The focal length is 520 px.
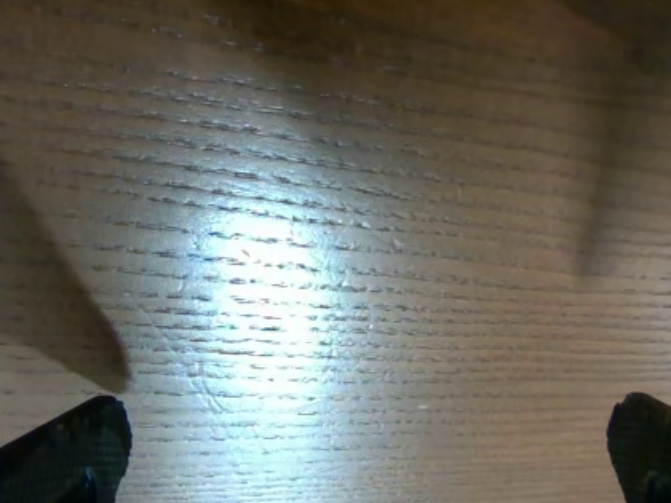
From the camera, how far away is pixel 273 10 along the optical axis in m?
0.071

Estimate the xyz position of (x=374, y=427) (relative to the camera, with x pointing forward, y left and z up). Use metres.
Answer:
(0.124, -0.009, -0.042)

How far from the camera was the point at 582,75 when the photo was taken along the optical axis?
0.269ft

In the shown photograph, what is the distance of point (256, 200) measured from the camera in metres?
0.086

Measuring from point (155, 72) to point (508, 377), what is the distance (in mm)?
99

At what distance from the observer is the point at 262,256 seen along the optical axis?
0.093 m

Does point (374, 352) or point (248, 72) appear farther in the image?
point (374, 352)

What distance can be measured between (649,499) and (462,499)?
0.246 ft

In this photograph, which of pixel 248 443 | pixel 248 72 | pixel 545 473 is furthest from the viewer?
pixel 545 473

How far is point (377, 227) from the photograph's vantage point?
9.3 centimetres

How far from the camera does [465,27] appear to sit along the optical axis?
75 millimetres

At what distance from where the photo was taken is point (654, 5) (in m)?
0.077

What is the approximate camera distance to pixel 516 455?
0.462ft

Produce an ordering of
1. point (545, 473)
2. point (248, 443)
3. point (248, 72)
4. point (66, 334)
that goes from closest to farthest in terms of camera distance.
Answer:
point (248, 72) → point (66, 334) → point (248, 443) → point (545, 473)

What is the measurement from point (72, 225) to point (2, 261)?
0.043 ft

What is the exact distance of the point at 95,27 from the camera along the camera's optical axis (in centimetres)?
6.9

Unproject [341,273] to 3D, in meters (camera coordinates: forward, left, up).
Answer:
(0.097, -0.001, -0.004)

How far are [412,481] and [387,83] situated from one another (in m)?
0.107

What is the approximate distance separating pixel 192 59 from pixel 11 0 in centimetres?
2.2

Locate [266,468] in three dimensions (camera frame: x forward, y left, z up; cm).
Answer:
(12.6, 1.6, -5.2)

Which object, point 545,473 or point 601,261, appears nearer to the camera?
point 601,261
